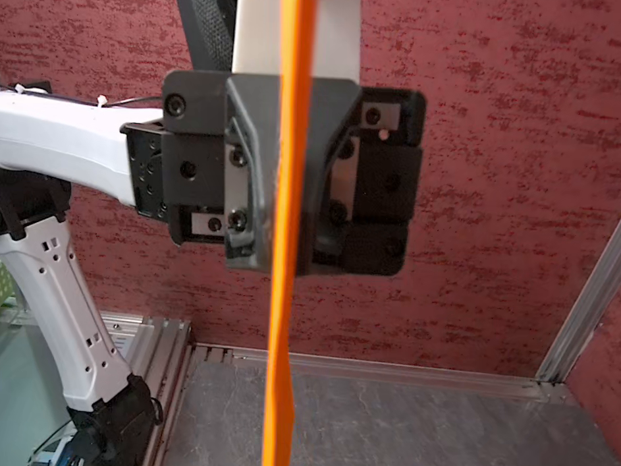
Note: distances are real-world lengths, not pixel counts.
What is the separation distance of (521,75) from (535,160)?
4.92 inches

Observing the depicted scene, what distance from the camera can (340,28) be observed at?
17.6 centimetres

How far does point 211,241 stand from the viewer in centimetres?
19.7

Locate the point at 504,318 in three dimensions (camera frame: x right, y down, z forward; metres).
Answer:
(0.362, 0.153, 0.851)

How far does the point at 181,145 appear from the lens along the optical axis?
0.171 m

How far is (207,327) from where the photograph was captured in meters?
0.838

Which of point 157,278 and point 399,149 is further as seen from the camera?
point 157,278

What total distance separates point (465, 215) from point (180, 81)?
26.22 inches

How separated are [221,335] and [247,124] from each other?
0.765 m

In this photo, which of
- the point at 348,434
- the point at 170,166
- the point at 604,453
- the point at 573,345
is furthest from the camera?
the point at 573,345

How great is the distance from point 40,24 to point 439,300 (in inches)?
29.37

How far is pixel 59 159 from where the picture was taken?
0.322m

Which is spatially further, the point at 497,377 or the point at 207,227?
the point at 497,377

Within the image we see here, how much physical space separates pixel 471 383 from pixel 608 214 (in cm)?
34.4

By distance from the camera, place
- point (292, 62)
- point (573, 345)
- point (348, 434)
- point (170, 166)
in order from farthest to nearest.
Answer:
point (573, 345) → point (348, 434) → point (170, 166) → point (292, 62)

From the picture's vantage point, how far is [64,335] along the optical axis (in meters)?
0.433

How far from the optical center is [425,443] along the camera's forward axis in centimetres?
67.7

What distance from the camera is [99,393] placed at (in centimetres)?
45.6

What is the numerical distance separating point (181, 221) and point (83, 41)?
553mm

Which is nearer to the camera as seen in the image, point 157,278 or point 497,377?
point 157,278

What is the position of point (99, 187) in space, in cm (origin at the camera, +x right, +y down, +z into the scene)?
(-15.1, -2.9, 30.9)

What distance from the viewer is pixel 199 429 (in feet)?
2.063

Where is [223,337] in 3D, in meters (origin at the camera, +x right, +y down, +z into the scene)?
(-0.173, 0.193, 0.846)
